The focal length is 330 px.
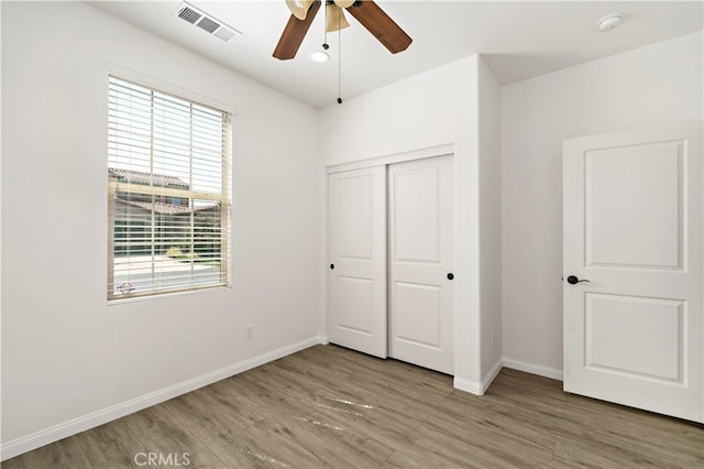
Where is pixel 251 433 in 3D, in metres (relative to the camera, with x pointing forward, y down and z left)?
(2.17, 1.32, 0.67)

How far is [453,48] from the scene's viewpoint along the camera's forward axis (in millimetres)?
2668

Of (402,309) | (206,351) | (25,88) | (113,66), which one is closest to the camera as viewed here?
(25,88)

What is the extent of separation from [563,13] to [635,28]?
635mm

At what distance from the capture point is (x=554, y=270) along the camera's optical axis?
3.02 meters

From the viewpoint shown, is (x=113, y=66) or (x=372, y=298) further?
(x=372, y=298)

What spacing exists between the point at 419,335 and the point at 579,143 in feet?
7.15

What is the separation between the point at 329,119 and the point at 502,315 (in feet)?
9.39

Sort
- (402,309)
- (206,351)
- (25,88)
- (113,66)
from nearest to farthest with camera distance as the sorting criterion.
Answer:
(25,88), (113,66), (206,351), (402,309)

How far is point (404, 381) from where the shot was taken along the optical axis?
9.59 ft

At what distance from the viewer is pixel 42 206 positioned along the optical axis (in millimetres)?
2021

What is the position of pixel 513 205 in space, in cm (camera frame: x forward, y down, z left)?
(323, -29, -160)

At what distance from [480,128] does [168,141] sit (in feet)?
8.46

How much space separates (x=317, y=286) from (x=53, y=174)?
2.61m

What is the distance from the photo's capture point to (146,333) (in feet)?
8.14

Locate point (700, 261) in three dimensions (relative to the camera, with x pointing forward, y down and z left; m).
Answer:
(2.28, 0.19, -2.43)

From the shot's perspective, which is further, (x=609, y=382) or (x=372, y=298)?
(x=372, y=298)

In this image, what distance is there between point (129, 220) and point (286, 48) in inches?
66.5

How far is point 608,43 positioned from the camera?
2561 mm

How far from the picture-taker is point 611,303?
255 cm

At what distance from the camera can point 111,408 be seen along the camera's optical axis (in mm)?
2283

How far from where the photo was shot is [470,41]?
2557 mm

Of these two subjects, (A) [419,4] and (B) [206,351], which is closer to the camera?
(A) [419,4]
